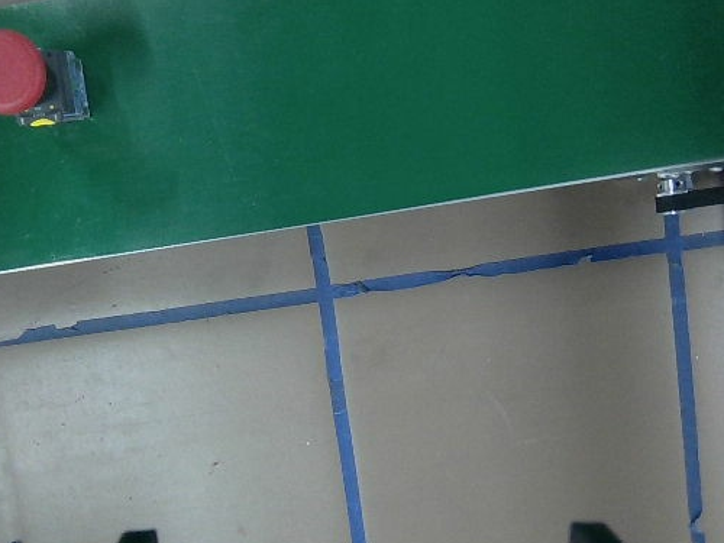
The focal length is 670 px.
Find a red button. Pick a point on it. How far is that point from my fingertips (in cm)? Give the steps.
Where the fingertips would meet: pixel (359, 540), depth ≈ 16.0 cm
Red button: pixel (3, 65), depth ≈ 34.1 cm
Ahead = object depth - fingertip depth = 34.1 - 16.0 = 18.1 cm
Right of the fingertips ≈ -16.7 cm
Down from the fingertips ≈ -17.5 cm
Straight-line distance = √(ahead² + right² + down²) = √(18.1² + (-16.7)² + (-17.5)²) = 30.2 cm
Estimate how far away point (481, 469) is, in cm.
47.2
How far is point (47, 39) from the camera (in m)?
0.38
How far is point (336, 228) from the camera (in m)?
0.46
